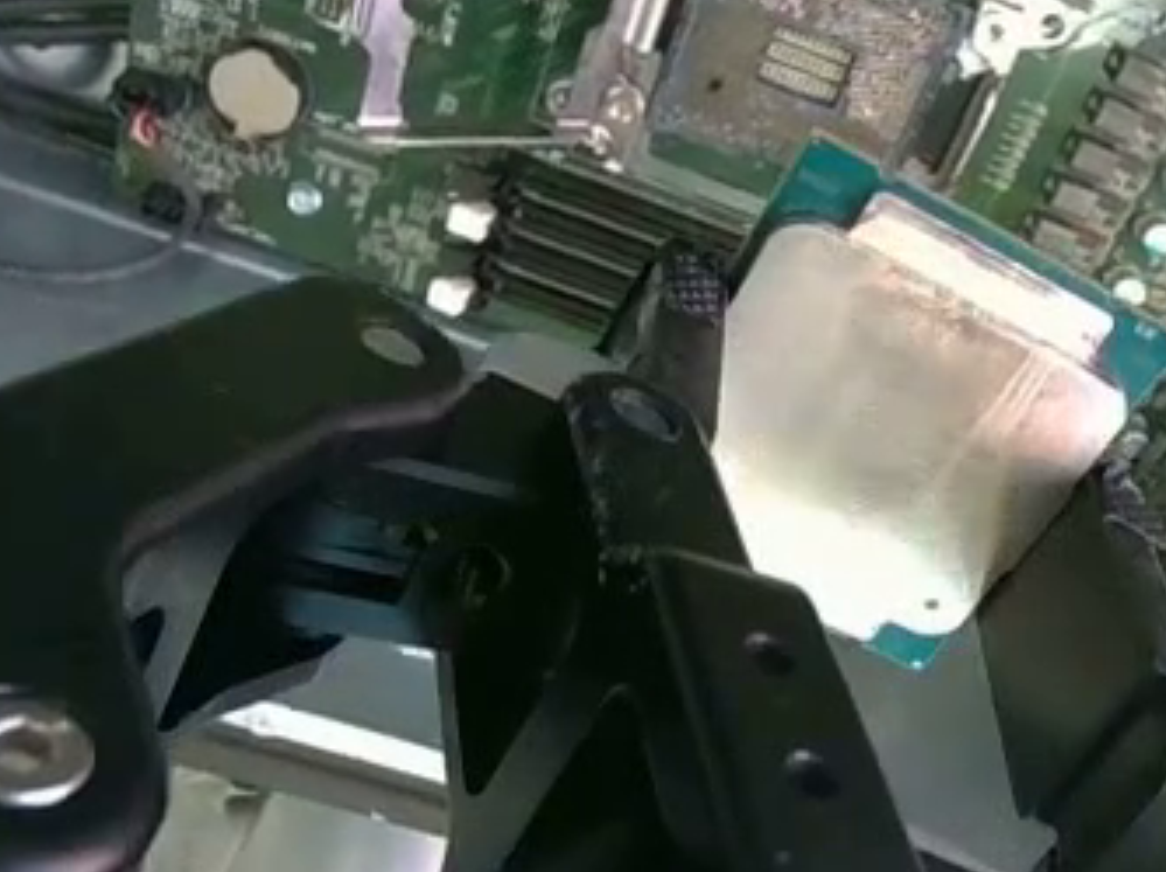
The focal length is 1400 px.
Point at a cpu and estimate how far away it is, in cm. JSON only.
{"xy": [908, 404], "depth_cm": 13.9}
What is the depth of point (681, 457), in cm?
10.9
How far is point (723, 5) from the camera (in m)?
0.298
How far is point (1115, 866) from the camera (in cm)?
11.2
